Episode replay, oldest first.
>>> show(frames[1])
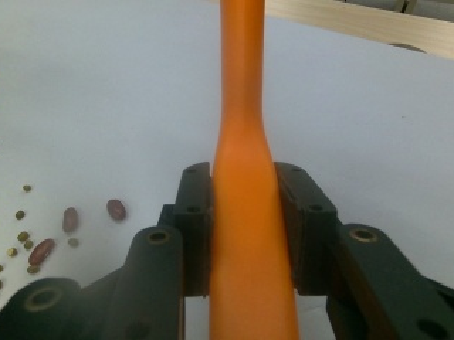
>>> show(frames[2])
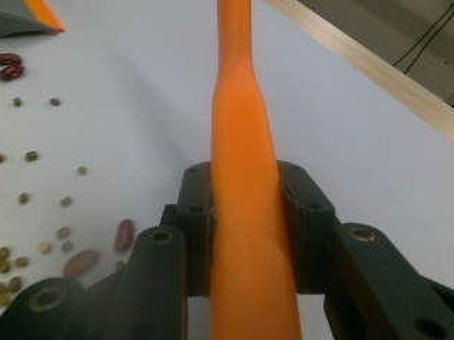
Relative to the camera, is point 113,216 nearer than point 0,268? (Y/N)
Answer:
N
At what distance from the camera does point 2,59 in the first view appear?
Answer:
0.286 metres
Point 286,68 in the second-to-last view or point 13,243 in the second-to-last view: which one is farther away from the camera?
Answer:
point 286,68 in the second-to-last view
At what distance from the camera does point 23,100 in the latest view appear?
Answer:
0.176 metres
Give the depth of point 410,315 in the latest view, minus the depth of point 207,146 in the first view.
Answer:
-0.156 metres
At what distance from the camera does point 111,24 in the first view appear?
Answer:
0.314 metres
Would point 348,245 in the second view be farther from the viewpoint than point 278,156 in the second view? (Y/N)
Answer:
N
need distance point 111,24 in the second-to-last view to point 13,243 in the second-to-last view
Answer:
0.242 metres
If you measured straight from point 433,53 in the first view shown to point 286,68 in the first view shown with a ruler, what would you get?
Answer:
0.142 metres
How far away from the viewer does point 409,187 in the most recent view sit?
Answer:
0.214 metres
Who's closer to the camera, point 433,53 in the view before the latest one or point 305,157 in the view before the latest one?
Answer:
point 305,157 in the view before the latest one
